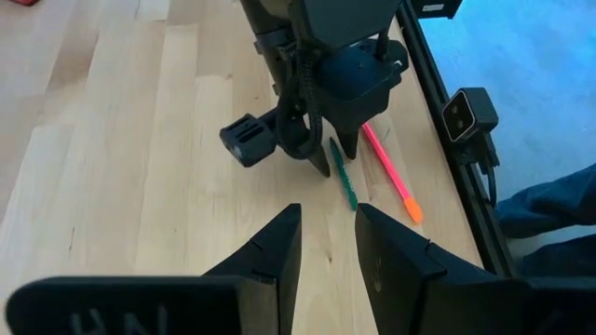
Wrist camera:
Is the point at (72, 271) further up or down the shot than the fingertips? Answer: Down
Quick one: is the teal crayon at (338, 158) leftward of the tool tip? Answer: No
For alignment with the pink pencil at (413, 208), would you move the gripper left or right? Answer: right
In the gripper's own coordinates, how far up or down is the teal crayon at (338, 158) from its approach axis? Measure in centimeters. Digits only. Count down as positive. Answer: 4.6
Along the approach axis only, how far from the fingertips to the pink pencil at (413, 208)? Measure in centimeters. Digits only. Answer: 18.0
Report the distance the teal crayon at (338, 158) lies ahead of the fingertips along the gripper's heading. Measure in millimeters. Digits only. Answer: 223
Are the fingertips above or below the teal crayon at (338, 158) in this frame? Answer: Below
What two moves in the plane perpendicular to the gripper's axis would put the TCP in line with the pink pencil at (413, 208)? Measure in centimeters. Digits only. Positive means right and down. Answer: 10.4, 8.6
